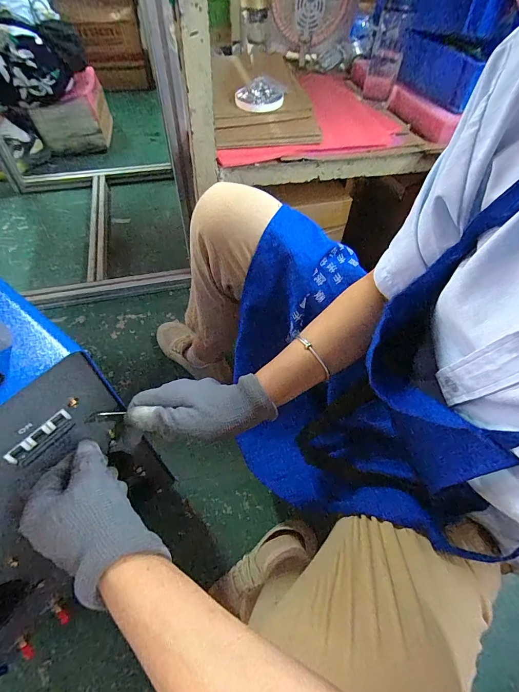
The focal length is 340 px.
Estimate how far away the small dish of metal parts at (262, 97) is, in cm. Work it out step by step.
Edge pixels: (234, 94), (284, 94)
True span: about 10.2 cm
Span in pixels = 284 - 234 = 50 px
Depth = focal length * true span / span in pixels = 340 * 10.2 / 50 = 69.4 cm
